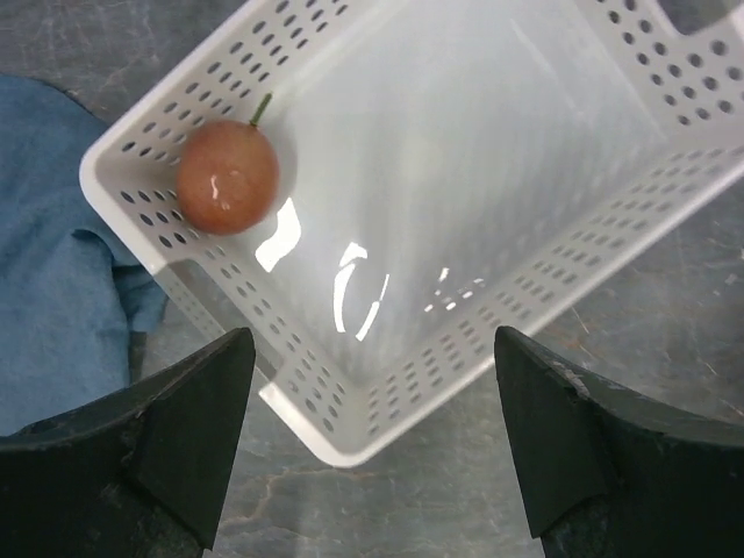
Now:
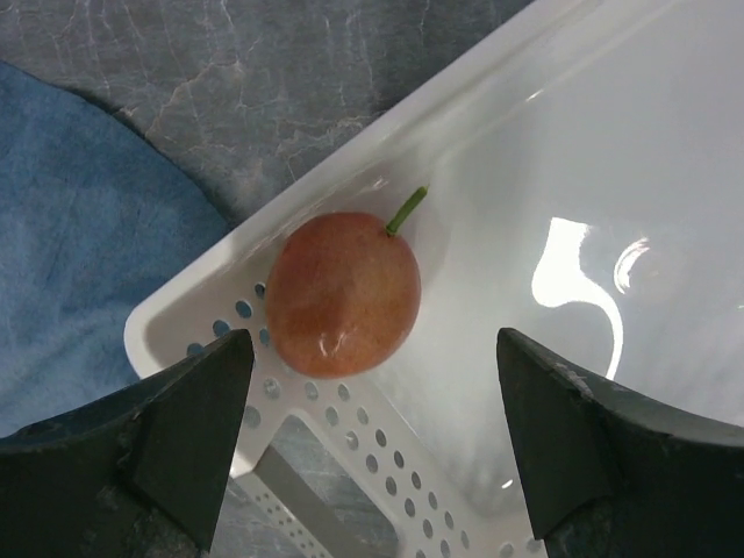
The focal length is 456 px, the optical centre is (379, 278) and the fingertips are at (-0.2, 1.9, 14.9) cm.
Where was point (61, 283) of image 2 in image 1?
[18, 188]
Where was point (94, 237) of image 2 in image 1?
[48, 157]
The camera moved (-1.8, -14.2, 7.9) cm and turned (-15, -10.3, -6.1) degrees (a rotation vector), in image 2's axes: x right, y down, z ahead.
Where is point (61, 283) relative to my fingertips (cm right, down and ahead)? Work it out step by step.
Same point in image 1: (18, 188)
Lens distortion: small
Without the rotation = (18, 188) rotated by (15, 10.3, 6.1) degrees = (126, 39)
Disparity in y = 39 - 283 = -244 px
Pixels from centre = 39 - 278 = -239 px
Depth = (focal length * move down - pixels from centre * move ahead) / disparity = (456 * (-14.2) - (-239) * 7.9) / (-244) = (-6475.2 - (-1888.1)) / (-244) = -4587.1 / (-244) = 18.8 cm
Right of the camera ≈ -13.3 cm
Down from the camera ≈ 0.2 cm
From the fingertips = (right, down, depth) - fingertips = (-13.3, 0.2, 18.8) - (-0.2, 1.9, 14.9) = (-13.1, -1.7, 3.9) cm
Between the fingers? no
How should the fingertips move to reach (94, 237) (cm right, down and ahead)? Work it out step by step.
Same point in image 1: (48, 157)
Lens distortion: small
Without the rotation = (48, 157) rotated by (15, 10.3, 6.1) degrees = (151, 6)
Disparity in y = 6 - 237 = -231 px
Pixels from centre = 6 - 278 = -272 px
Depth = (focal length * move down - pixels from centre * move ahead) / disparity = (456 * (-14.2) - (-272) * 7.9) / (-231) = (-6475.2 - (-2148.8)) / (-231) = -4326.4 / (-231) = 18.7 cm
Right of the camera = (x - centre x) * depth / focal length = (94 - 379) * 18.7 / 456 = -11.7 cm
Down from the camera = (y - centre y) * depth / focal length = (237 - 278) * 18.7 / 456 = -1.7 cm
From the fingertips = (right, down, depth) - fingertips = (-11.7, -1.7, 18.7) - (-0.2, 1.9, 14.9) = (-11.5, -3.6, 3.8) cm
Between the fingers? no
